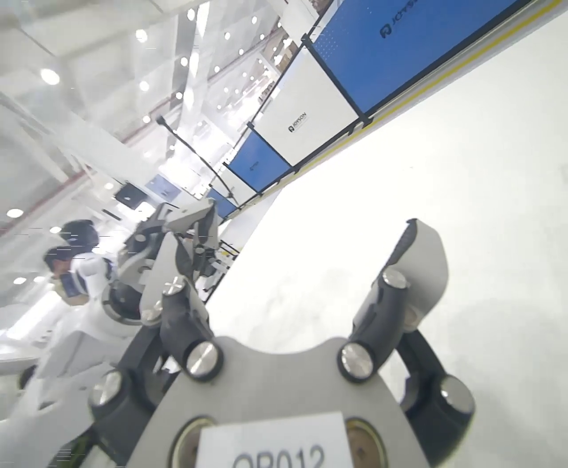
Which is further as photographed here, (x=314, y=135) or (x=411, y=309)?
(x=314, y=135)

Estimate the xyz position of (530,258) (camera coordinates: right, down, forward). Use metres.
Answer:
(0.169, 0.029, 0.145)

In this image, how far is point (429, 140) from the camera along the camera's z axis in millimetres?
319

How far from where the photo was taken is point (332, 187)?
18.73 inches

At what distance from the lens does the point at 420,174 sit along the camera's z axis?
0.286 meters

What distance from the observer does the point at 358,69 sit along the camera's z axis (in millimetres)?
1594

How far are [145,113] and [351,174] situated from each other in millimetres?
5054

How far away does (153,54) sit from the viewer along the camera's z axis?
3.292 metres

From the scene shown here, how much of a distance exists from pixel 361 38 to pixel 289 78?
0.808 metres

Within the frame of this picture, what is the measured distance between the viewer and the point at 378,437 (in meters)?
0.048

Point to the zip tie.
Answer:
(191, 150)

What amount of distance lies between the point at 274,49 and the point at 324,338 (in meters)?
6.419

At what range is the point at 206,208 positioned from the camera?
19.8 centimetres

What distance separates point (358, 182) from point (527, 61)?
0.889 feet

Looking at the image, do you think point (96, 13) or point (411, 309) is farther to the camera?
point (96, 13)

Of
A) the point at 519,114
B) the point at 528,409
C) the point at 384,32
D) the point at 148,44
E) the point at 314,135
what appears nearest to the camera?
the point at 528,409

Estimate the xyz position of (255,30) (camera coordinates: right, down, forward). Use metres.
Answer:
(-1.010, -4.406, 4.619)

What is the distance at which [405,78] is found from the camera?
1.466 metres
